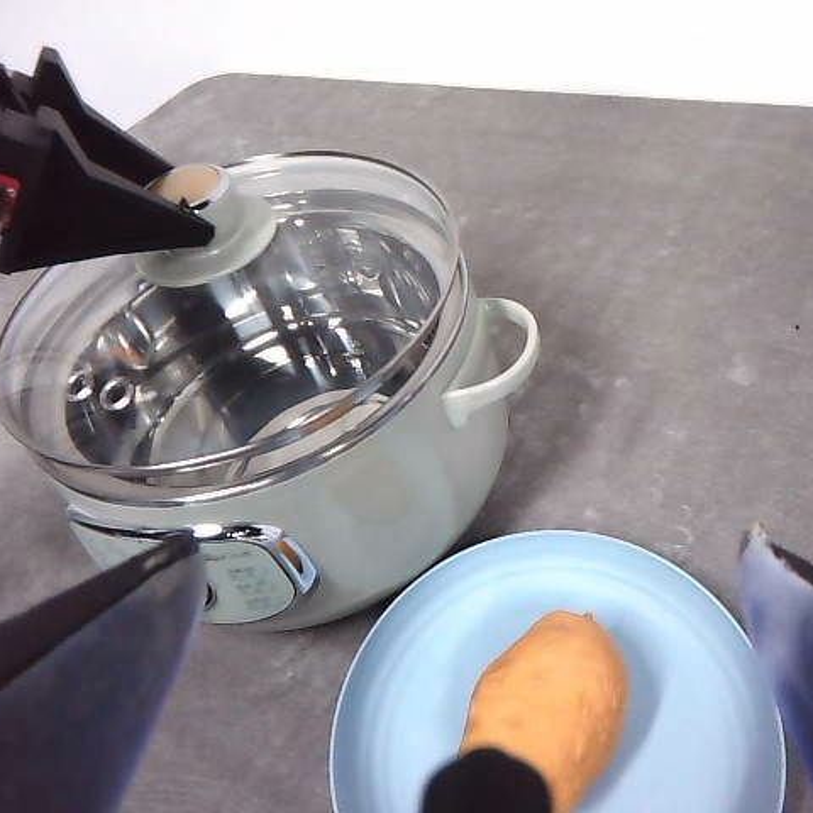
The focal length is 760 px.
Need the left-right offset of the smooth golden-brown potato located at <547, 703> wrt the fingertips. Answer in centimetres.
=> Right by 3.1 cm
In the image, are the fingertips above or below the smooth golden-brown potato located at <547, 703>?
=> Above
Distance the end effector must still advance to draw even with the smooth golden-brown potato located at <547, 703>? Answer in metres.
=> About 0.133 m
